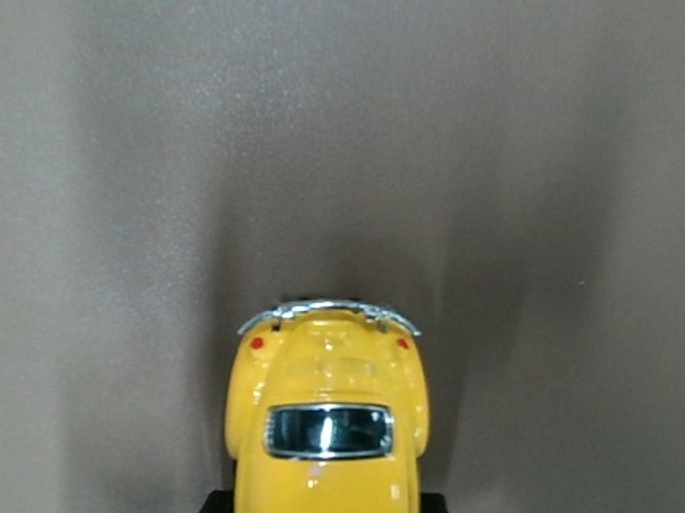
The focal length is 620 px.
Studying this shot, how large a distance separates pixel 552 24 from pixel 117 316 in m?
0.12

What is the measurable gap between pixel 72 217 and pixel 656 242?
14.4 centimetres

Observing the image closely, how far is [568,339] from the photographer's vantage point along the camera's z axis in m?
0.16

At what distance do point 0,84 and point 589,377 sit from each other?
159 millimetres

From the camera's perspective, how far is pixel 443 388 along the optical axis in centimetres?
15.8

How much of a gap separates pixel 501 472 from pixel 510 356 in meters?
0.03

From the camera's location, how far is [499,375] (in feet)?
0.52

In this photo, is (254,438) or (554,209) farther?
(554,209)

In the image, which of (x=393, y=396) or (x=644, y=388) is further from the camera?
(x=644, y=388)

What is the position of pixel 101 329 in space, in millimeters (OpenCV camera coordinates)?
(-58, 18, 151)

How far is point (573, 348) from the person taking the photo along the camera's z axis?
15.9 centimetres

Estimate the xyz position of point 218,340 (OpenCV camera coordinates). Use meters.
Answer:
(-0.030, 0.021, 0.153)

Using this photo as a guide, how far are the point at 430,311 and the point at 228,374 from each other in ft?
0.17

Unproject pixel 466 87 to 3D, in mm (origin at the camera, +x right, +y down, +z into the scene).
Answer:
(29, -40, 149)

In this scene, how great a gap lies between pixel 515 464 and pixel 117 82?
13.7 centimetres

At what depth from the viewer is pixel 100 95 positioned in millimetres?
145

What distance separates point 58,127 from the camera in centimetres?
14.5

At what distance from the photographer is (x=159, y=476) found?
0.16 m

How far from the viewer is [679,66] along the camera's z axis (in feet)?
0.50

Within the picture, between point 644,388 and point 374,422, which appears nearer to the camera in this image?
point 374,422

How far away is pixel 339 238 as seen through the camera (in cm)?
15.2
